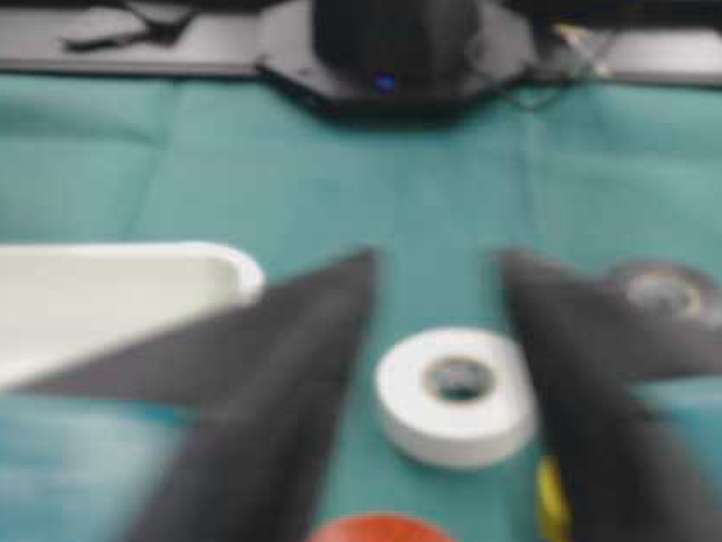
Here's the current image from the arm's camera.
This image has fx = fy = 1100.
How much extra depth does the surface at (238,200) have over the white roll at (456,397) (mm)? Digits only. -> 161
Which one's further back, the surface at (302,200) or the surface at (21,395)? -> surface at (302,200)
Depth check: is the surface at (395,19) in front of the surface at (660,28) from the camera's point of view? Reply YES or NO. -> YES.
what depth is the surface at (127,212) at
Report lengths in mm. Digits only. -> 692
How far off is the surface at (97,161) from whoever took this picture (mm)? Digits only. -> 747
